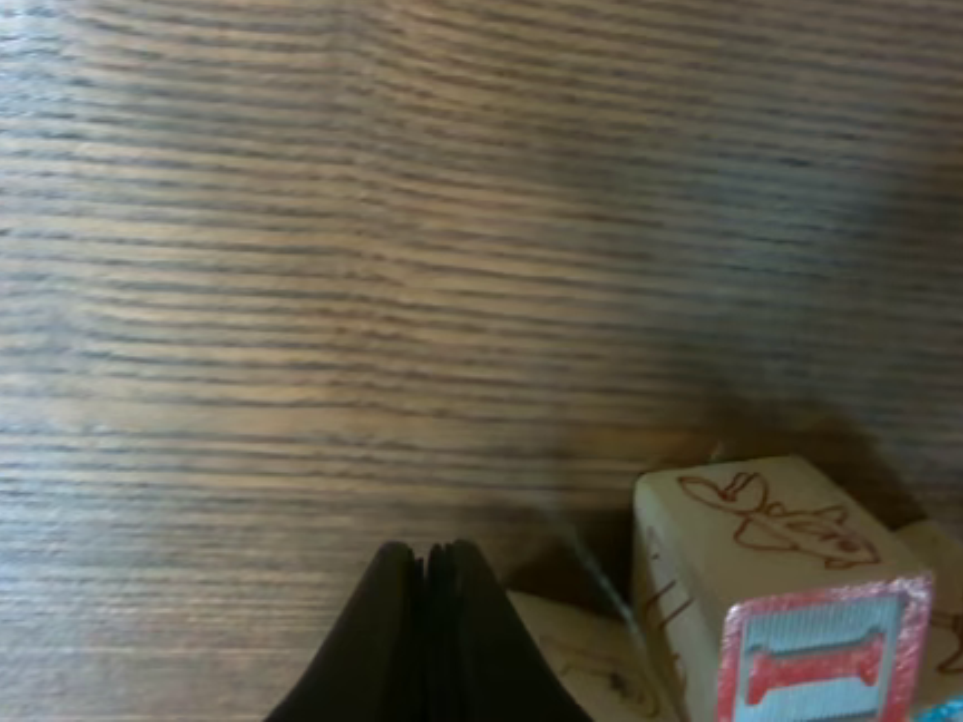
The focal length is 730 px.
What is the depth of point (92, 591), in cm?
11.6
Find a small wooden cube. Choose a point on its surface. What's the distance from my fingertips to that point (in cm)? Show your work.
Where the fingertips would meet: pixel (426, 579), depth ≈ 9.5 cm
Small wooden cube: pixel (781, 589), depth ≈ 9.3 cm
Ahead = object depth − fingertip depth = 9.3 − 9.5 = -0.2 cm
Right of the fingertips ≈ 4.6 cm
Down from the fingertips ≈ 0.1 cm
Distance = √(ahead² + right² + down²) = √((-0.2)² + 4.6² + 0.1²) = 4.6 cm
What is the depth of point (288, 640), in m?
0.124
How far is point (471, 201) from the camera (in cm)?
10.3
